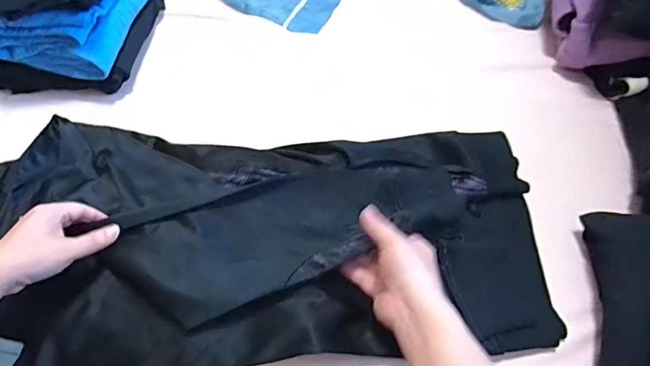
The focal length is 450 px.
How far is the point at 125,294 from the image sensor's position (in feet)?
1.611

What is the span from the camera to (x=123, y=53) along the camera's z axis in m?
0.688

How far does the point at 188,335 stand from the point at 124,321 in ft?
0.260

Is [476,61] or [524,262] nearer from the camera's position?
[524,262]

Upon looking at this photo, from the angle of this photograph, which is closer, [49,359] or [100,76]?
[49,359]

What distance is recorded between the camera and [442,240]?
563mm

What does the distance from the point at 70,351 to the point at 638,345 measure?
0.609 m

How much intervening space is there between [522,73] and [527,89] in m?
0.033

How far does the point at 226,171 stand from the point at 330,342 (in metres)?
0.254

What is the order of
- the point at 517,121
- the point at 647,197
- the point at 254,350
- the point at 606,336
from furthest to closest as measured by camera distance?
the point at 517,121 > the point at 647,197 > the point at 606,336 > the point at 254,350

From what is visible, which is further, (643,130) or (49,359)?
(643,130)

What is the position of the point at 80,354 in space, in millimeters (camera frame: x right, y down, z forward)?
(-278, 194, 480)

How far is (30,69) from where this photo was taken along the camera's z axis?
2.222ft

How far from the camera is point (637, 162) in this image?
0.669m

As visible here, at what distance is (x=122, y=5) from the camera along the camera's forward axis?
0.695 metres

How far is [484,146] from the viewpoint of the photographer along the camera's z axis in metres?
0.647

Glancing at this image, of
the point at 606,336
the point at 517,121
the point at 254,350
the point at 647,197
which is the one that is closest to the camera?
the point at 254,350

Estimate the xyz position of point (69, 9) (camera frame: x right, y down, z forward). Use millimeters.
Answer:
(-355, -240, 606)

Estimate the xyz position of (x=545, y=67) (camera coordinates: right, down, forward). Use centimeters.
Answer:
(36.7, -19.2, 81.0)

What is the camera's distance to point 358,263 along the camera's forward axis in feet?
1.759

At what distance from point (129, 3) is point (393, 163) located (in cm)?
49.2

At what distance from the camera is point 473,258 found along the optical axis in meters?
0.551

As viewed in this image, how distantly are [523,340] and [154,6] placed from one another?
0.757 meters
